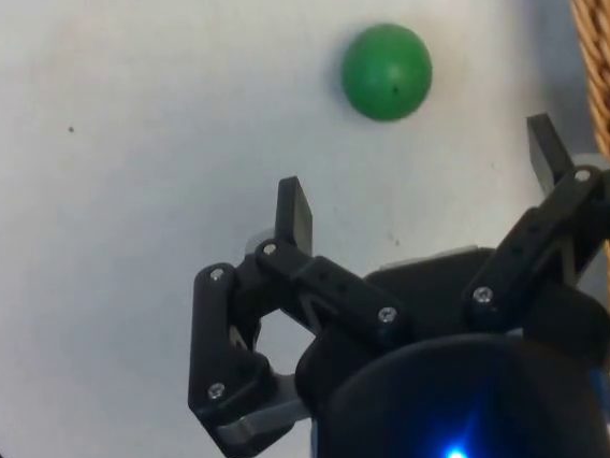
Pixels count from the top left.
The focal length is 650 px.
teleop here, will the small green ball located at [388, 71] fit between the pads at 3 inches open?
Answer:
Yes.
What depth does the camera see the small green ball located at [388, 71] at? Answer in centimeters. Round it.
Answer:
29 centimeters.
